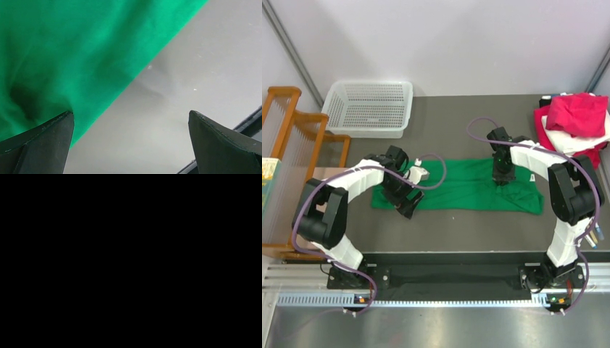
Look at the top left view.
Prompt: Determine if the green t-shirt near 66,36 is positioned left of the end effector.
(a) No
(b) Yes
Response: (b)

